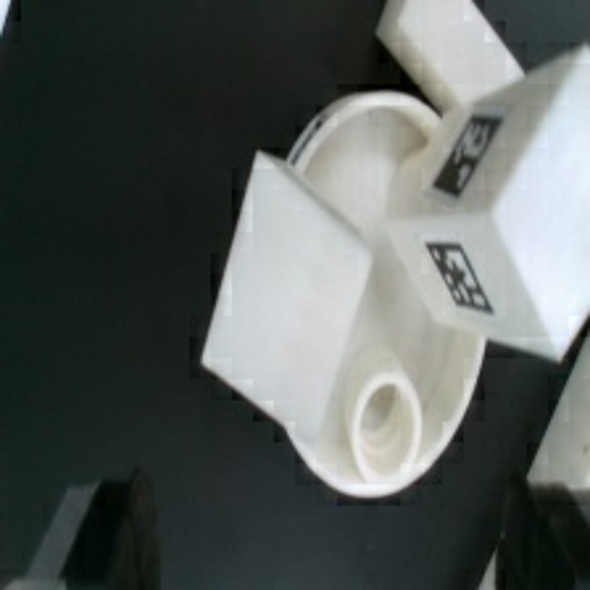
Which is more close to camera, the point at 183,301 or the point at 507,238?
That's the point at 507,238.

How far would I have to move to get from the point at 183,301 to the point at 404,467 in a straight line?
approx 11.3 cm

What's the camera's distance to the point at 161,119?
The camera is 18.8 cm from the point at 161,119.

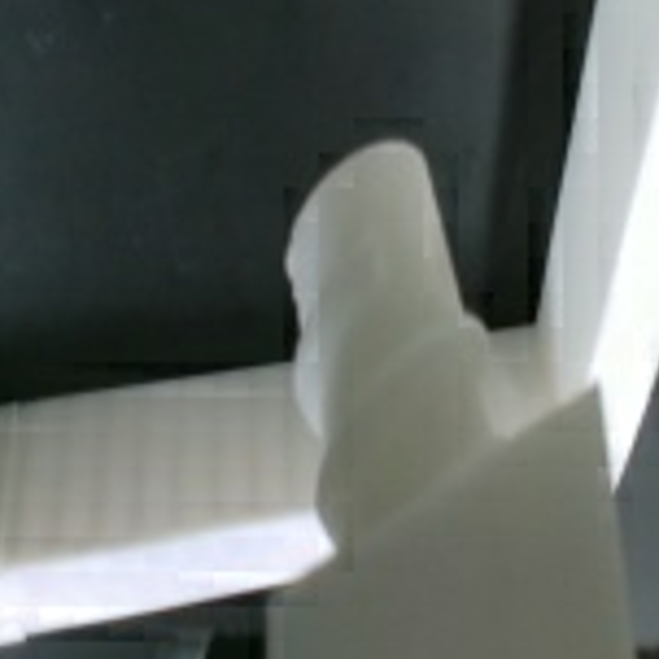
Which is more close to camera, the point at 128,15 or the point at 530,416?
That's the point at 128,15.

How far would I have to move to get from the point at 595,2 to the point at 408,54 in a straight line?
approx 4.6 cm

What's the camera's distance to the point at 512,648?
The camera is 7.0 cm from the point at 512,648.

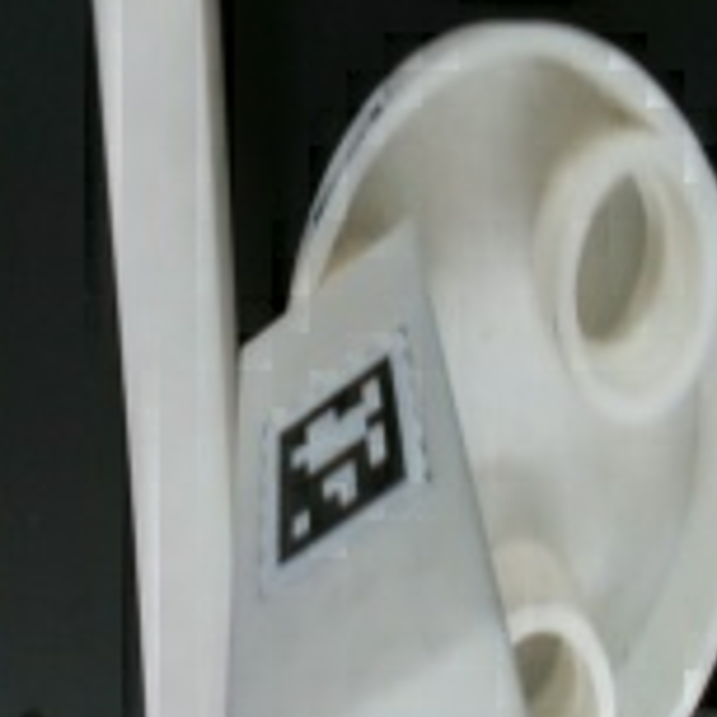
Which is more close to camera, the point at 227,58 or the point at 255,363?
That's the point at 255,363.

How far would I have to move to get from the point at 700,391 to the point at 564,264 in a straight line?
approx 4.0 cm

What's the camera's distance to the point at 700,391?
The camera is 17.5 cm from the point at 700,391.

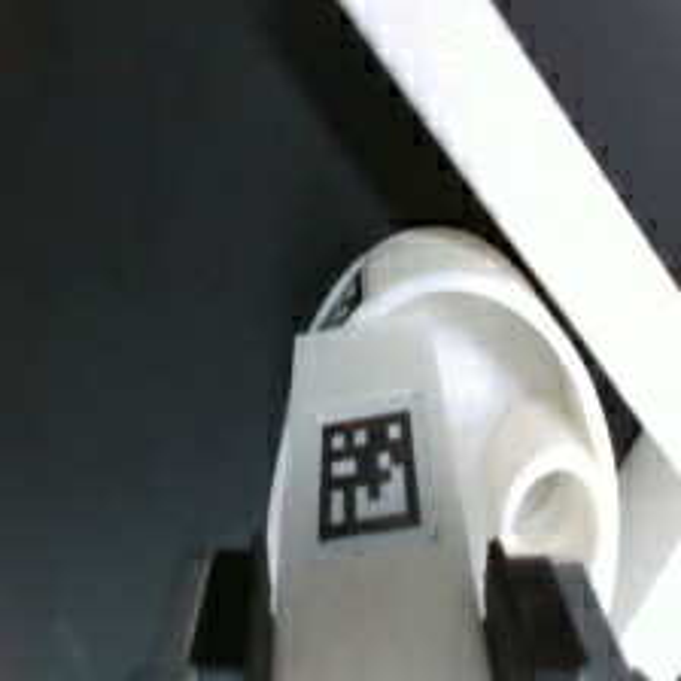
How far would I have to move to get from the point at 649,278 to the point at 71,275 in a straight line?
approx 16.9 cm

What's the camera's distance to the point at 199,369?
The camera is 16.1 cm from the point at 199,369.

